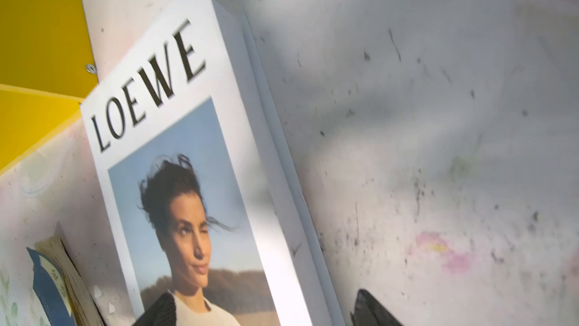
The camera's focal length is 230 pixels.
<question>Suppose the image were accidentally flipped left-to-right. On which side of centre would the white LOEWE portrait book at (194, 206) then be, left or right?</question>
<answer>right</answer>
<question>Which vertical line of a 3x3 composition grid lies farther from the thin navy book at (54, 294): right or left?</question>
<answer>right</answer>
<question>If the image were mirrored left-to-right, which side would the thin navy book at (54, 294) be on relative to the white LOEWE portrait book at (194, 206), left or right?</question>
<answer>right</answer>
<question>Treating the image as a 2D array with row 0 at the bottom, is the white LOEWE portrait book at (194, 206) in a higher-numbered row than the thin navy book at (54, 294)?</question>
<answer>yes</answer>
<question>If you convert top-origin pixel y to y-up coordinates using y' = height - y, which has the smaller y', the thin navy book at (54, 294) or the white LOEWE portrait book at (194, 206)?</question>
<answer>the thin navy book</answer>
